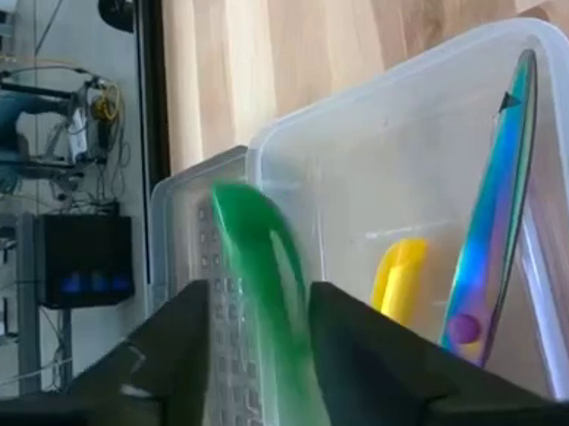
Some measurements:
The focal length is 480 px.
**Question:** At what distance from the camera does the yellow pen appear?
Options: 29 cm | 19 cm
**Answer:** 19 cm

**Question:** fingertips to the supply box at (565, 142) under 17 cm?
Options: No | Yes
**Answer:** Yes

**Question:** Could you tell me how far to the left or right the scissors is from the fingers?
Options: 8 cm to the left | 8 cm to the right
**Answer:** 8 cm to the right

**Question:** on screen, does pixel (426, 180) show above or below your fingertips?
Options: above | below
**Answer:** above

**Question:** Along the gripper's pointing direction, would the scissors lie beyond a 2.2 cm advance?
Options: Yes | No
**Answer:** Yes

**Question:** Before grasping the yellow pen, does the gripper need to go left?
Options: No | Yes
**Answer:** No

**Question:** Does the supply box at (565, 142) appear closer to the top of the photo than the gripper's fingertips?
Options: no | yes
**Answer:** yes

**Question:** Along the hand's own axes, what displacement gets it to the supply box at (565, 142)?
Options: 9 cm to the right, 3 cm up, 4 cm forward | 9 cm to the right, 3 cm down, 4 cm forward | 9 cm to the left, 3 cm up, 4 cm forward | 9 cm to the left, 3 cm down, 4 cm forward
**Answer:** 9 cm to the right, 3 cm up, 4 cm forward

